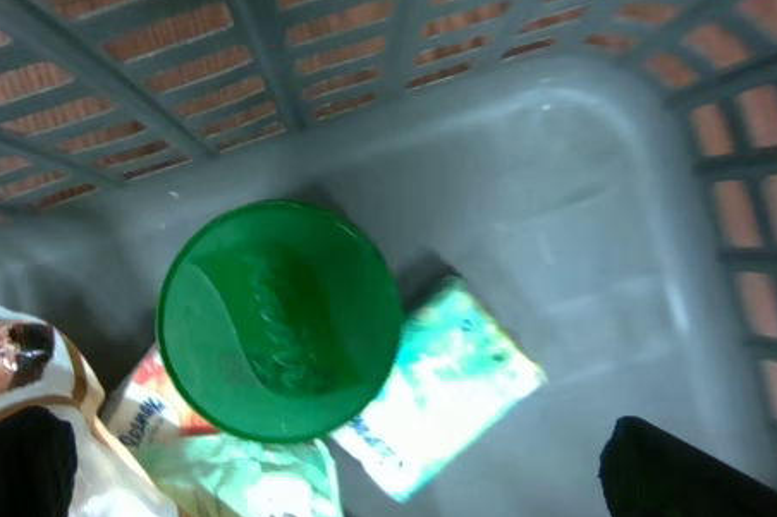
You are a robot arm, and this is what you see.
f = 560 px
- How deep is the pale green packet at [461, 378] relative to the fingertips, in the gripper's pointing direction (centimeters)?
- About 9.3 cm
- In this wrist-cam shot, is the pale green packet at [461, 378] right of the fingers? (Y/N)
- Y
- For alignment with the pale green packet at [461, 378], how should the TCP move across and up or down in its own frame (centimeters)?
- Right 4.8 cm, then down 6.3 cm
